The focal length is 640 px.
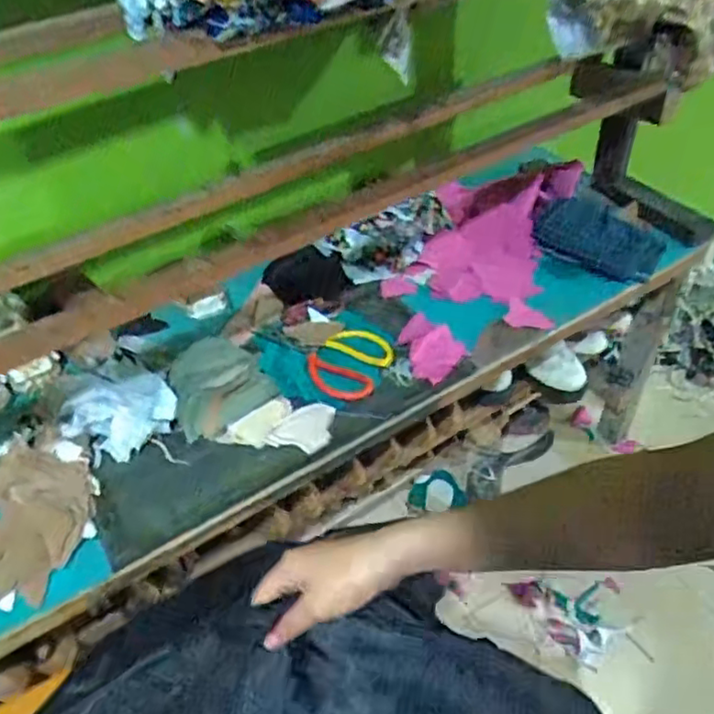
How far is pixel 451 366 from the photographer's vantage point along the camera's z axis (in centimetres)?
88.5

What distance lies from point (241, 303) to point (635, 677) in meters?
0.961

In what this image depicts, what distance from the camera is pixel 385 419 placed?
0.859 metres

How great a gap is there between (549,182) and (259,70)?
1.675 feet

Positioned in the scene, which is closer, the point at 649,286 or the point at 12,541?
the point at 12,541

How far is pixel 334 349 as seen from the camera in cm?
91.0

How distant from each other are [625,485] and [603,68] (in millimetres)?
838

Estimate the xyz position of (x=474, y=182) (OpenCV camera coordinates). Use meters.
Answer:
(0.196, -0.293, 1.066)

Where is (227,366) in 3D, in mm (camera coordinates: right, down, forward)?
(-177, 13, 866)

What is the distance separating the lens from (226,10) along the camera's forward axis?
548mm

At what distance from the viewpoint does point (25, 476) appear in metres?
0.792

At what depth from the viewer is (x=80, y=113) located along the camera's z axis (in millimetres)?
885

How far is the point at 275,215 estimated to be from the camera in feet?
3.385

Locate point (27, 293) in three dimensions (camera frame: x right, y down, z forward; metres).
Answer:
(-0.488, -0.094, 0.941)

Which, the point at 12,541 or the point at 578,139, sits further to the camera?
the point at 578,139

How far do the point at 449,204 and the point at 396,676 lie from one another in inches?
31.14

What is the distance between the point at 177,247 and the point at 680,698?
116.5cm

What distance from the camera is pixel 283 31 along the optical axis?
23.25 inches

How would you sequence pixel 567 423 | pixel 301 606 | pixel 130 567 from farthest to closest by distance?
pixel 567 423 > pixel 130 567 > pixel 301 606

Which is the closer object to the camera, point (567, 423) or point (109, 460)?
point (109, 460)

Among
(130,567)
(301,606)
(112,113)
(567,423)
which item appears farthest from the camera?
(567,423)

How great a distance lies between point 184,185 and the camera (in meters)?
1.022

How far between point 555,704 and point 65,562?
0.563m
